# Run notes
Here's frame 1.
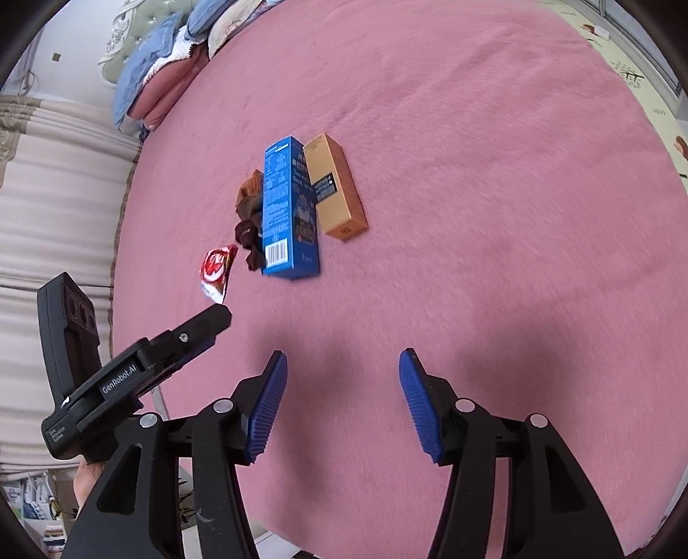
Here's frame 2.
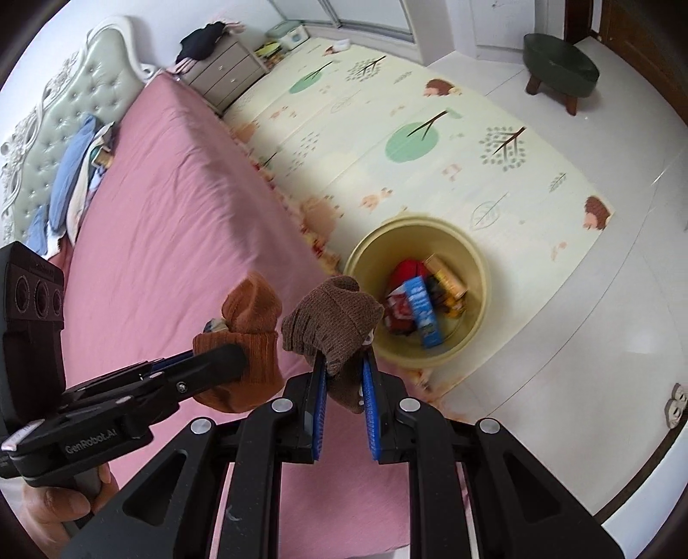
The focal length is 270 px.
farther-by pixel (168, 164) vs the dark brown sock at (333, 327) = 34.7 centimetres.
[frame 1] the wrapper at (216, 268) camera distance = 37.9 centimetres.
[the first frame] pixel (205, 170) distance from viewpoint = 49.1 centimetres.
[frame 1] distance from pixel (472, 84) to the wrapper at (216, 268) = 43.6 centimetres.
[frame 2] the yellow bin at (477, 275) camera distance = 46.1 centimetres.
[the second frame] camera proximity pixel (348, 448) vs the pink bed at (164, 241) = Pixel (348, 448).
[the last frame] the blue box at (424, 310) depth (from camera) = 62.3 centimetres.
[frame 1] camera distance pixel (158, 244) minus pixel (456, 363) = 40.5 centimetres.
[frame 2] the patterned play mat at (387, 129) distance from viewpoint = 83.1 centimetres.
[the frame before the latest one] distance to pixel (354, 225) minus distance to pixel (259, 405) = 17.0 centimetres.
